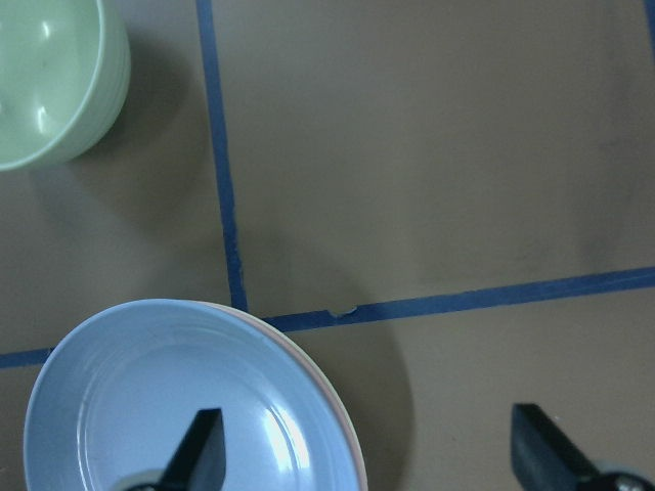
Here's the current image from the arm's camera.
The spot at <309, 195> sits 0.28 m from the camera.
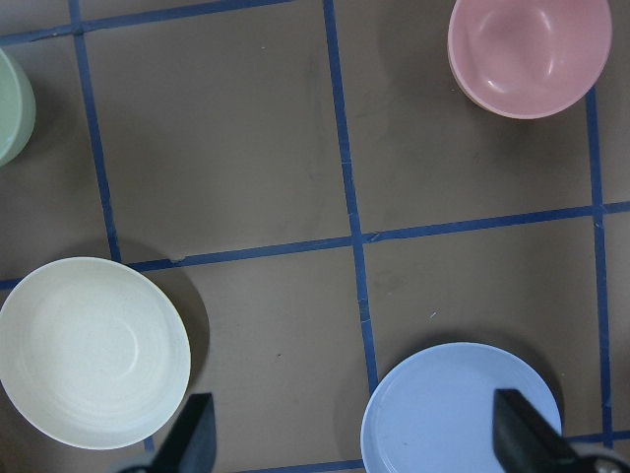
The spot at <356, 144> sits 0.45 m from the camera.
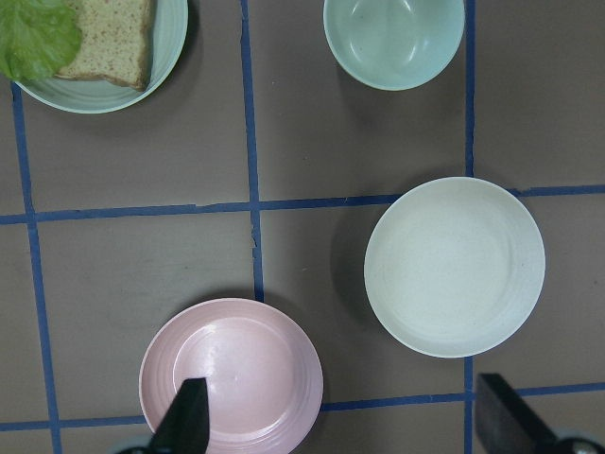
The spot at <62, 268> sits 0.49 m from the camera.
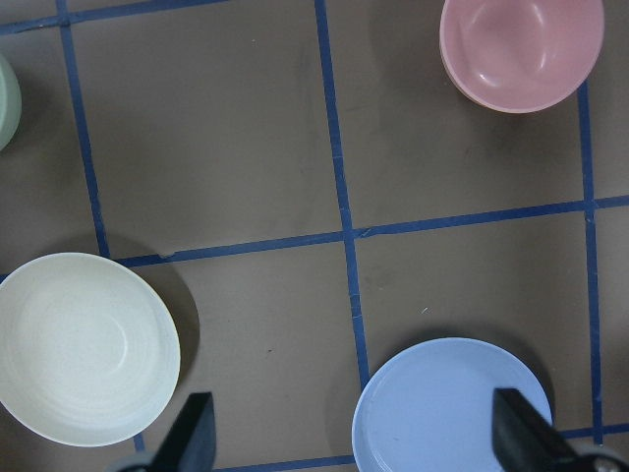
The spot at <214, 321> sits 0.47 m from the camera.
